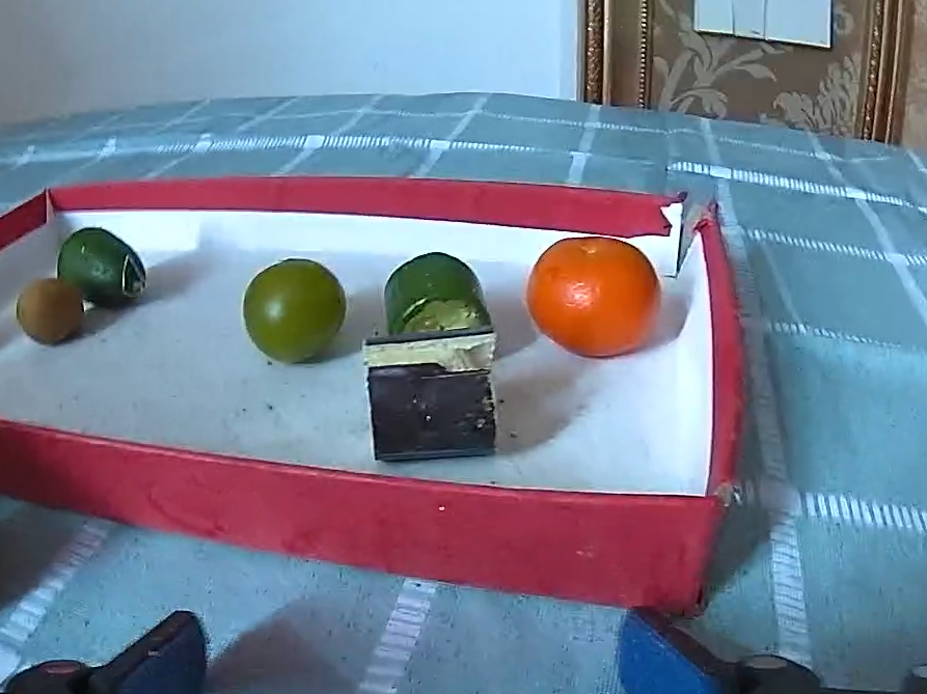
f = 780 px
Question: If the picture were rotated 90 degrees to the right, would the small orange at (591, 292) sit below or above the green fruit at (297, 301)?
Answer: Below

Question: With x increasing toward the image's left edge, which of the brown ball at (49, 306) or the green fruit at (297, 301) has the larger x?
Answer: The brown ball

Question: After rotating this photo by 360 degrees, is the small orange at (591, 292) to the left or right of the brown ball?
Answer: Right

